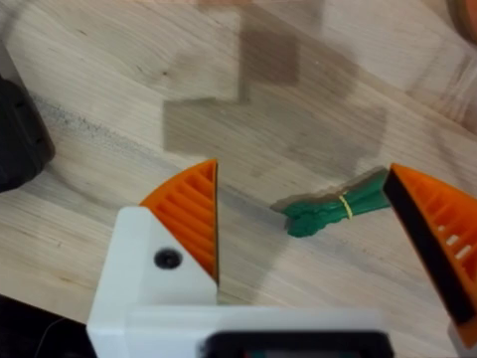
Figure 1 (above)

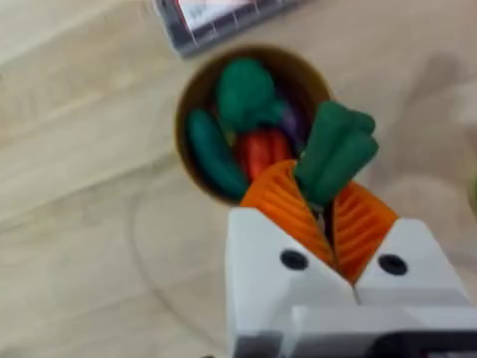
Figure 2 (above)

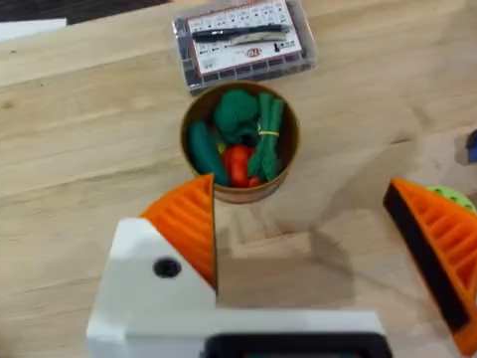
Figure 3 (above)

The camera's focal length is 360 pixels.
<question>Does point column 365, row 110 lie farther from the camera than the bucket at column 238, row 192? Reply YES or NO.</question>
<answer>YES</answer>
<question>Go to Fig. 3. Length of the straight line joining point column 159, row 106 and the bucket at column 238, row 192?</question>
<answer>20.6 cm</answer>
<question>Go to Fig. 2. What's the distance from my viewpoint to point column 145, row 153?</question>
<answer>43.1 cm</answer>
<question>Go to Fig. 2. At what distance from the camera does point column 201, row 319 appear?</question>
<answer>39.0 cm</answer>
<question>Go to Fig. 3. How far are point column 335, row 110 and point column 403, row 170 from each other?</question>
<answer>12.4 cm</answer>
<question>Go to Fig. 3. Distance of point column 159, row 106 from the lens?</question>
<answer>53.5 cm</answer>
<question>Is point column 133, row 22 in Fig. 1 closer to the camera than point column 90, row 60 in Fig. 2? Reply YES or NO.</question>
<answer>YES</answer>
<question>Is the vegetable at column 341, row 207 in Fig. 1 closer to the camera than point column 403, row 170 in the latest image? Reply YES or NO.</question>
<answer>YES</answer>
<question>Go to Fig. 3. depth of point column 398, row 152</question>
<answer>50.8 cm</answer>
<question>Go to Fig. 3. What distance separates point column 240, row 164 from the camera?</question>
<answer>45.0 cm</answer>
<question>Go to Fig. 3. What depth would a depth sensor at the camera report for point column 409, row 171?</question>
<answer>49.8 cm</answer>
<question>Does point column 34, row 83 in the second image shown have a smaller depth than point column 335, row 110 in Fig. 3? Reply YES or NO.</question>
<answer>YES</answer>
